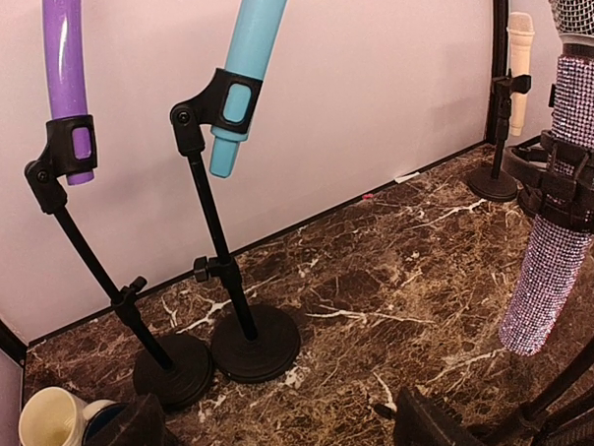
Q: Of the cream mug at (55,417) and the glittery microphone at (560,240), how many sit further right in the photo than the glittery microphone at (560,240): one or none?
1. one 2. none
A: 2.
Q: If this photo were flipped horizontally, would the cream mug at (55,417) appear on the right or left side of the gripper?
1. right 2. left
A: 1.
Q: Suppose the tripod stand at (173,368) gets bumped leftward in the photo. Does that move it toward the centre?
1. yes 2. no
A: 2.
